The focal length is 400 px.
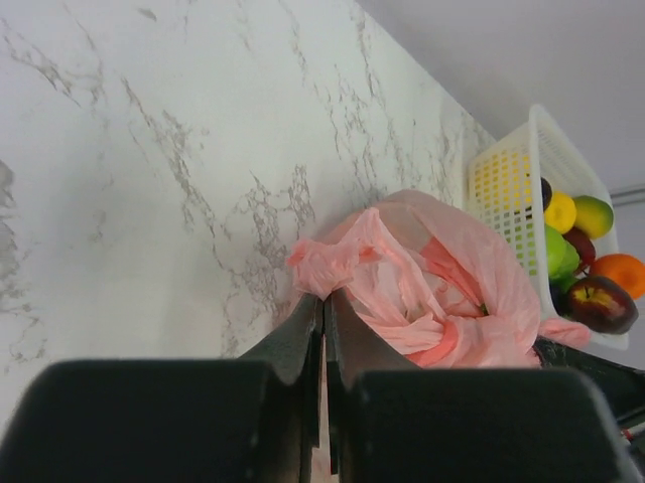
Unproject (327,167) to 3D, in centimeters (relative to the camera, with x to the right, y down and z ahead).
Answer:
(-0.1, -6.7, 35.4)

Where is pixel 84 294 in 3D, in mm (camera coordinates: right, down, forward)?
(-131, 28, 210)

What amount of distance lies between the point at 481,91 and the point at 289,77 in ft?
1.136

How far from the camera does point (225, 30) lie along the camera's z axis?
0.300 metres

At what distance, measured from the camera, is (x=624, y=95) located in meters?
0.540

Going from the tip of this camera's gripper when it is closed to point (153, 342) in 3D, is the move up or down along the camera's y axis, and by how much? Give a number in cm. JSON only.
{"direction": "down", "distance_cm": 4.0}

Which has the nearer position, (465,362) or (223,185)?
(465,362)

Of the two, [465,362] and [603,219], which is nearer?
[465,362]

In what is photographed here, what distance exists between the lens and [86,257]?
0.700ft

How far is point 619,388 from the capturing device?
1.064 ft

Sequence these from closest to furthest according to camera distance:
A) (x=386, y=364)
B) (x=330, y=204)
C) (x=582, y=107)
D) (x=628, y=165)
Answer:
(x=386, y=364) → (x=330, y=204) → (x=582, y=107) → (x=628, y=165)

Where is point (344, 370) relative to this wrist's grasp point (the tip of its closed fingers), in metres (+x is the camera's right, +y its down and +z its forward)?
(0.005, 0.005, -0.076)

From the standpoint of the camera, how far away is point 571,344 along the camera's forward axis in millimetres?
357

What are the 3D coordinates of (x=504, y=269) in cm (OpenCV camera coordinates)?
(12.2, 1.8, 27.3)

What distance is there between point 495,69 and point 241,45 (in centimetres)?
37.0

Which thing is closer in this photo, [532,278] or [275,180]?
[275,180]

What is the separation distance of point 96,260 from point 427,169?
1.208ft

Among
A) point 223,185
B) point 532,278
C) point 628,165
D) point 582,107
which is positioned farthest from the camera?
point 628,165

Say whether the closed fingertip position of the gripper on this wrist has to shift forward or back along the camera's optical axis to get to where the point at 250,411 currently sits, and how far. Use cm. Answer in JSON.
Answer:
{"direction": "back", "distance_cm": 11.7}

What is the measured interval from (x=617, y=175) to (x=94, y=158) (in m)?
0.854

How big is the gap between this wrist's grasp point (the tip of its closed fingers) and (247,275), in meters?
0.143

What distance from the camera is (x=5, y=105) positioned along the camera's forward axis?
0.653 ft

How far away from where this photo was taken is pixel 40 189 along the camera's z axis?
0.669 ft

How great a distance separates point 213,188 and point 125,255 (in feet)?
0.243

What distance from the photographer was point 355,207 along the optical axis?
37.1cm

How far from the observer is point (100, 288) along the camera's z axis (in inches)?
8.49

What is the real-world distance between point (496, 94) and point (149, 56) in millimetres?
485
